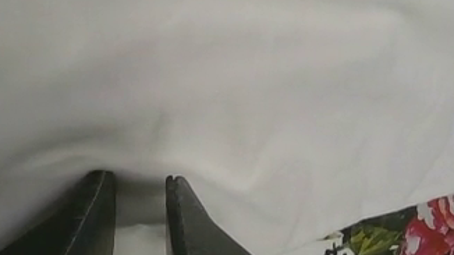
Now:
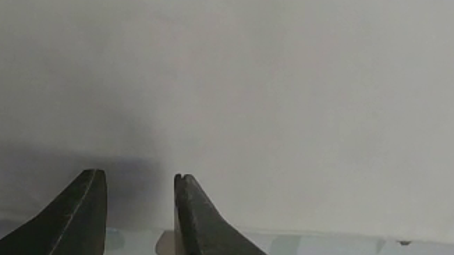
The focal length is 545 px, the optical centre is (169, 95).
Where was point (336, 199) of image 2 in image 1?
out of view
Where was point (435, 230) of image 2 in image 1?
out of view
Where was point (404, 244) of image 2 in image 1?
out of view
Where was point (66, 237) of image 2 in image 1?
on the gripper
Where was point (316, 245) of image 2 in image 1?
out of view
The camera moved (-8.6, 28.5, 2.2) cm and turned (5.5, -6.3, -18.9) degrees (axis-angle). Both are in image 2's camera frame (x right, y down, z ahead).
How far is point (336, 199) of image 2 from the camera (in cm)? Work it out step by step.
Same point in image 1: out of view, so can't triangulate
Depth by eye ~ 19.5 cm
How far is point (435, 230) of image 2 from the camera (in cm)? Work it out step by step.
Same point in image 1: out of view, so can't triangulate
Depth by eye ~ 21.8 cm
